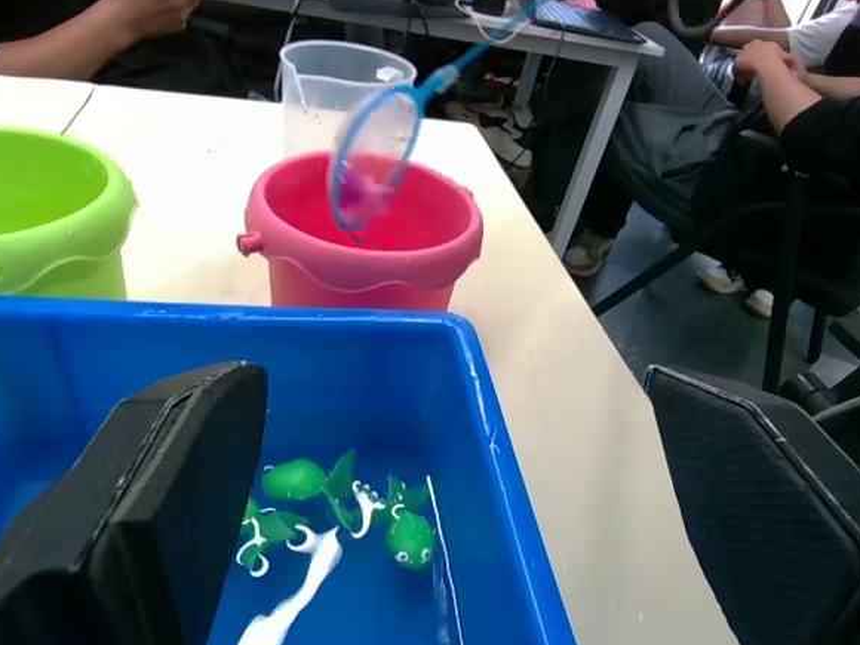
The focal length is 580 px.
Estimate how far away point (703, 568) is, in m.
0.081
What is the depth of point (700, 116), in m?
1.124
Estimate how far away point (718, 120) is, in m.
1.105
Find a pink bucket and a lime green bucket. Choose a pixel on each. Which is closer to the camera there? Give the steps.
Pink bucket: at (409, 260), depth ≈ 25.2 cm
Lime green bucket: at (37, 230), depth ≈ 21.7 cm
Compare the depths: 21.7 < 25.2
Closer: lime green bucket
